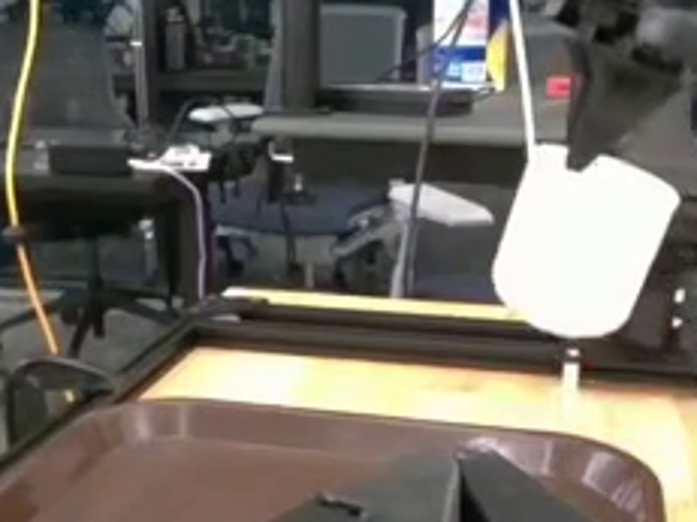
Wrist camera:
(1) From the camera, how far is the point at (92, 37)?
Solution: Around 134.2 in
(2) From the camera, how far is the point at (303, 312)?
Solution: Around 34.1 in
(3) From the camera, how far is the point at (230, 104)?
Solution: Around 143.3 in
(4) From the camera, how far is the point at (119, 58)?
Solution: Around 144.1 in
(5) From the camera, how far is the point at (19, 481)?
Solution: Around 21.0 in
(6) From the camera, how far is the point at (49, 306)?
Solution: Around 136.7 in
